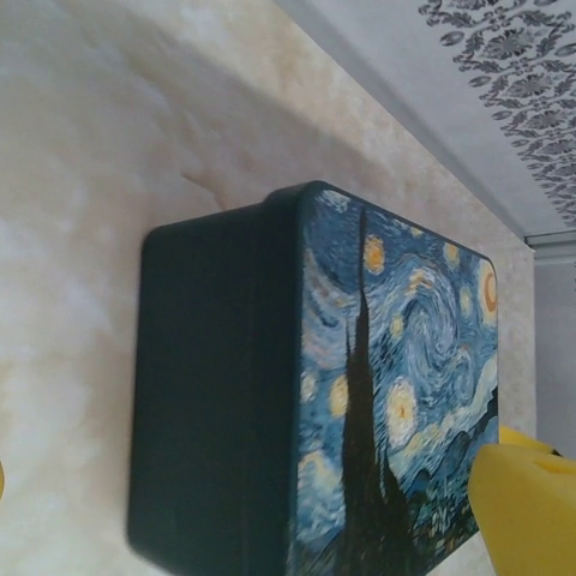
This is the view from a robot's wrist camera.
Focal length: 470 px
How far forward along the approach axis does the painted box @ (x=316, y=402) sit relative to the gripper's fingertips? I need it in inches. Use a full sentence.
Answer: The approach-axis offset between the TCP and the painted box is 1.2 inches.
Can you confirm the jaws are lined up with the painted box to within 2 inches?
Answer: yes
